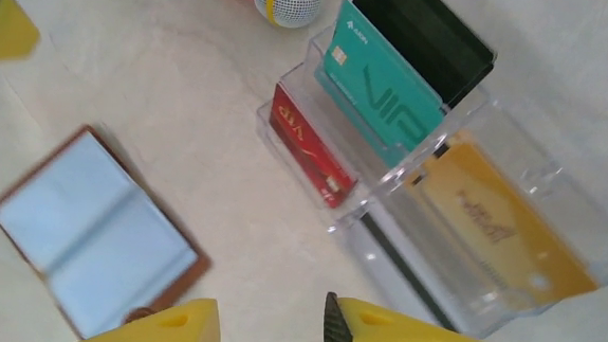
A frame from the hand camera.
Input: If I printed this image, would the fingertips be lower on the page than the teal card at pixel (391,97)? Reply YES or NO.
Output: YES
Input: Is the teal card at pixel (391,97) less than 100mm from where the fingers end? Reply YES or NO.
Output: NO
